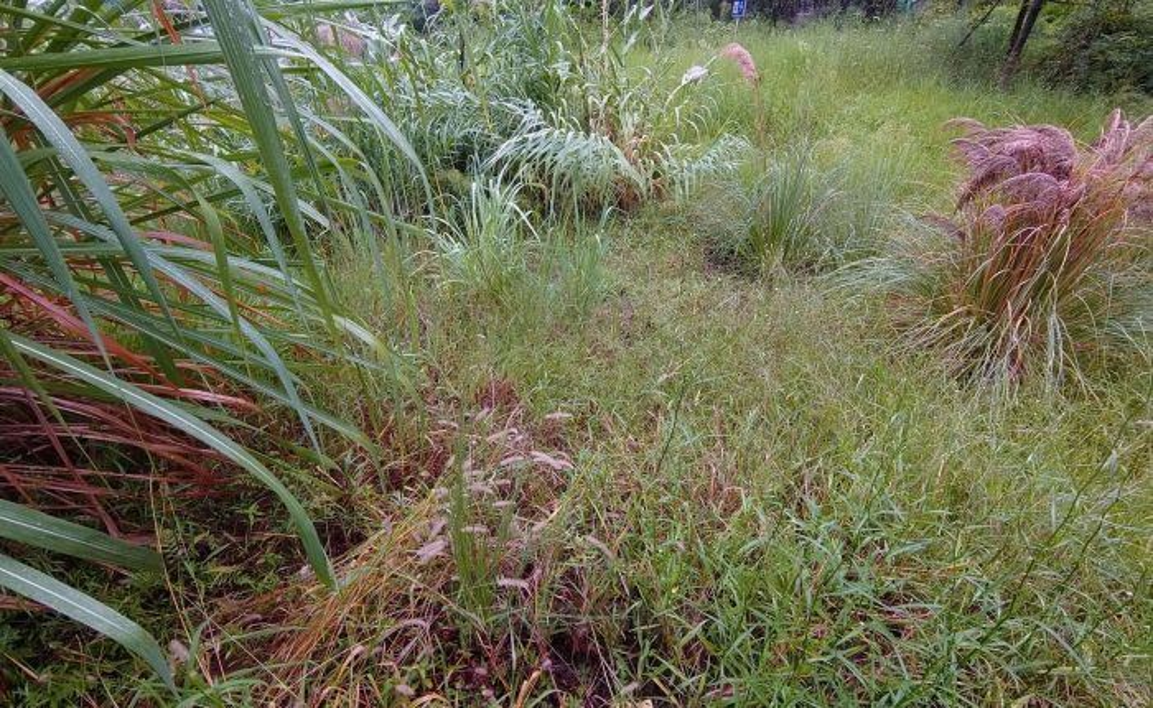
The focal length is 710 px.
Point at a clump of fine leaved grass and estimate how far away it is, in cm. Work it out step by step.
Location: (770, 214)
Endpoints: (707, 246), (832, 185)
Apparent size = sqrt((832 - 707)^2 + (246 - 185)^2) = 139 px
Real size ≈ 74.1 cm
Distance from the camera = focal length * real size / apparent size = 710 * 74.1 / 139 = 378.5 cm
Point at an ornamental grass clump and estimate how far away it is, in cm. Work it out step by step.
Location: (1040, 252)
Endpoints: (967, 374), (1122, 117)
Apparent size = sqrt((1122 - 967)^2 + (374 - 117)^2) = 300 px
Real size ≈ 121.8 cm
Distance from the camera = focal length * real size / apparent size = 710 * 121.8 / 300 = 288.3 cm
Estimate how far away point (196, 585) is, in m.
1.829
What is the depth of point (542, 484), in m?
2.126
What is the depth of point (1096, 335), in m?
2.863
